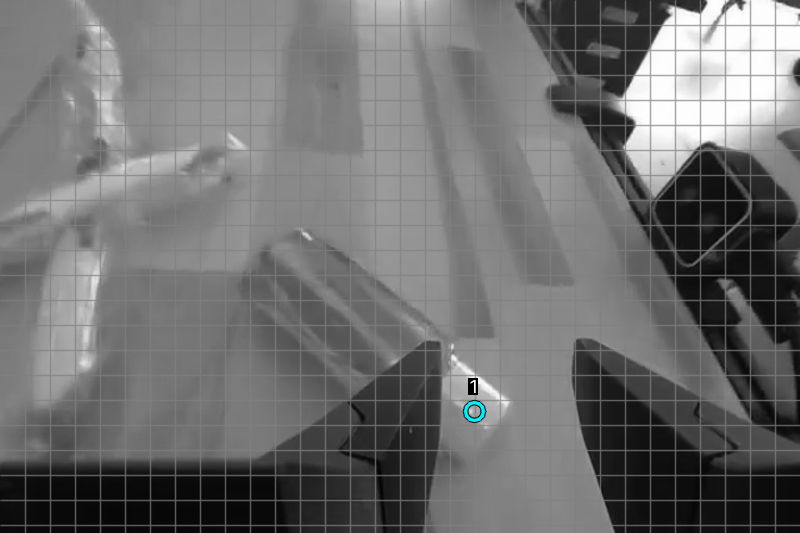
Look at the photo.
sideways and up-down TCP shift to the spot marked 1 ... Left by 9 mm, then down by 28 mm.
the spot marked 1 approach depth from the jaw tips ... 16 mm.
